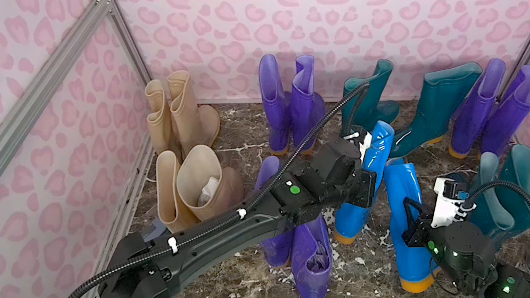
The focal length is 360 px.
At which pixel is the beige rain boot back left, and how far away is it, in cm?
(154, 90), 90.1 cm
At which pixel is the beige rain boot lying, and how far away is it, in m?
(166, 159), 0.777 m
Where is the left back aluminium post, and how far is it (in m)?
(133, 75), 1.134 m
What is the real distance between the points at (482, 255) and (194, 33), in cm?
93.5
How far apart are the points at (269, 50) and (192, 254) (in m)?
0.785
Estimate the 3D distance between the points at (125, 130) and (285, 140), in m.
0.485
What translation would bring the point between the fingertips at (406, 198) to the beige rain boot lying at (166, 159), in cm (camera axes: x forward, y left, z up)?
1.4, 51.3, 8.2
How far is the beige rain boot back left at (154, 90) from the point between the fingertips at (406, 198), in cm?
65.4
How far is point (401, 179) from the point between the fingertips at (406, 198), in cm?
4.6
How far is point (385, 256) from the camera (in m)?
0.892
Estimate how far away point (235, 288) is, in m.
0.848
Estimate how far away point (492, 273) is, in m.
0.569
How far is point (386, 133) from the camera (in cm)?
81.4
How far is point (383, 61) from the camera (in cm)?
95.2
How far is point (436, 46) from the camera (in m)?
1.121
